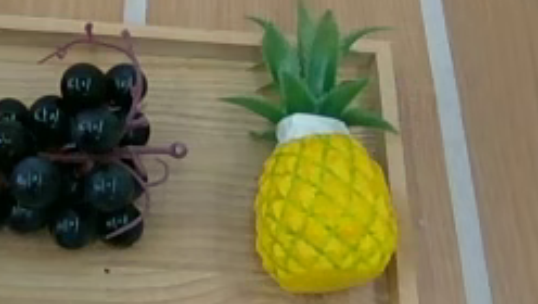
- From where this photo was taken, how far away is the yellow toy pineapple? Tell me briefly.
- Approximately 33.1 cm.
